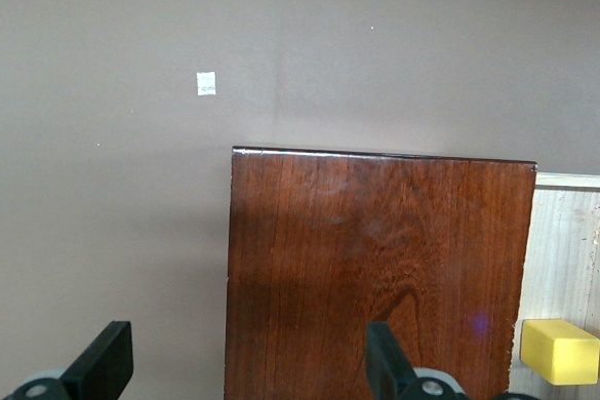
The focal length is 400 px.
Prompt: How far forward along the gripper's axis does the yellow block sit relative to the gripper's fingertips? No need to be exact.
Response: 9 inches

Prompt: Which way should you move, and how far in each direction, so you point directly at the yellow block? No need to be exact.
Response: right 12 inches, down 5 inches

